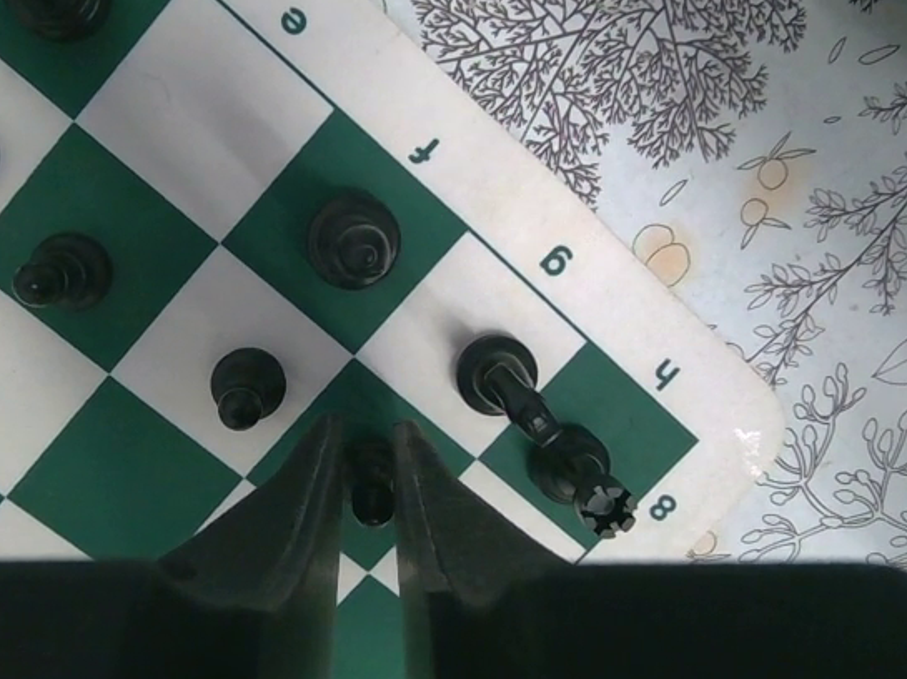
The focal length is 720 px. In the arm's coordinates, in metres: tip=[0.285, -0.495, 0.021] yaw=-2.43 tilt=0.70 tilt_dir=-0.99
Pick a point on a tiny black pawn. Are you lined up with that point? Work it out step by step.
Tiny black pawn: at (247, 375)
Where the gripper would land if lowered straight down: (367, 417)
Gap right in the picture ≈ -0.026 m
Gap up in the picture ≈ 0.012 m
Picture right, in the arm's axes = (cos(yaw), sin(yaw)) = (cos(-2.43), sin(-2.43)) = (-0.757, -0.653)
Picture up, in the arm's axes = (-sin(yaw), cos(yaw)) = (0.653, -0.757)
Move = gap right * picture right + gap up * picture up = -0.026 * (-0.757, -0.653) + 0.012 * (0.653, -0.757) = (0.028, 0.008) m
Target = tip + move = (0.285, -0.495) + (0.028, 0.008) = (0.313, -0.487) m
Distance to move = sqrt(0.028^2 + 0.008^2) = 0.029 m
Lined up (within 0.02 m)? 0.029 >= 0.02, so no
